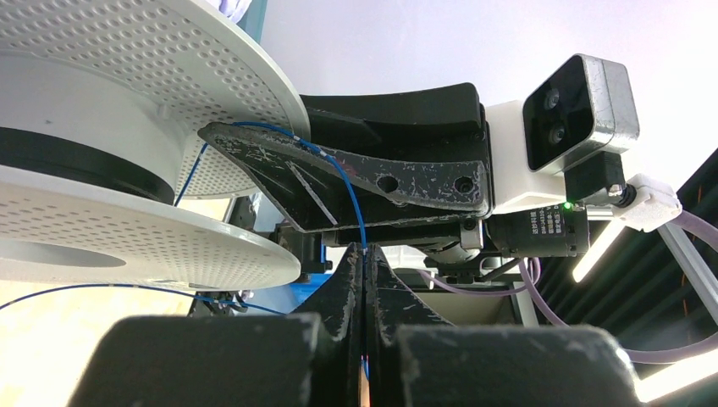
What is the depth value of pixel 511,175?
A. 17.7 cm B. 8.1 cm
A
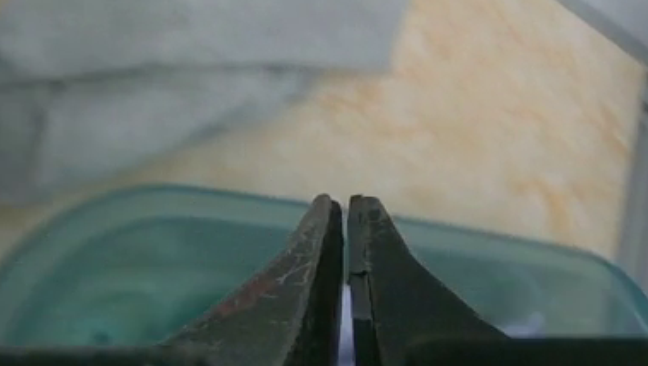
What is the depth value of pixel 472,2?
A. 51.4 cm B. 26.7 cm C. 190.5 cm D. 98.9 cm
A
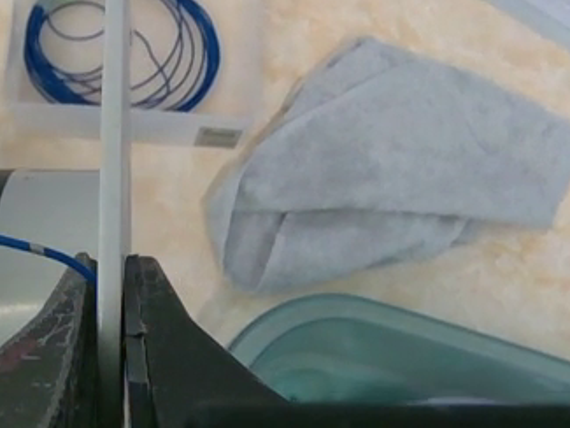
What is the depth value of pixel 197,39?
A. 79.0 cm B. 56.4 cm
B
